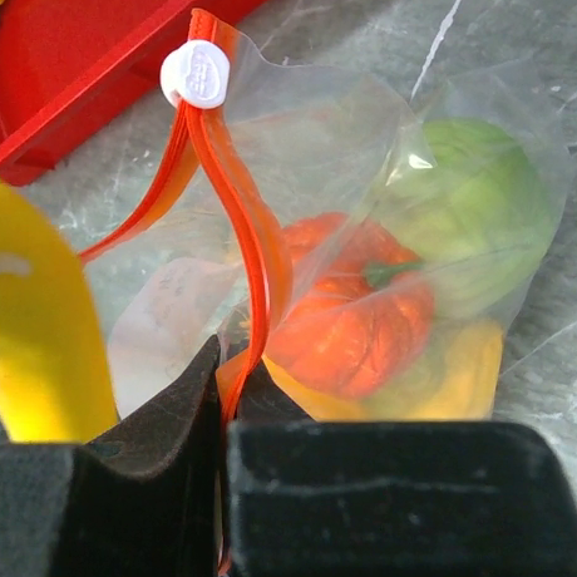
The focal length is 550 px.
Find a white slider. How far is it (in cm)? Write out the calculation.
Pixel: (195, 74)
Opposite edges: (161, 71), (229, 76)
Span in pixels = sqrt((229 - 161)^2 + (76 - 71)^2) = 68 px
True span ≈ 1.6 cm
Distance from the camera = focal length * true span / span in pixels = 550 * 1.6 / 68 = 12.9 cm
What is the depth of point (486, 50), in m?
0.339
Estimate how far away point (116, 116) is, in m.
0.482
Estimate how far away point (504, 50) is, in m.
0.334
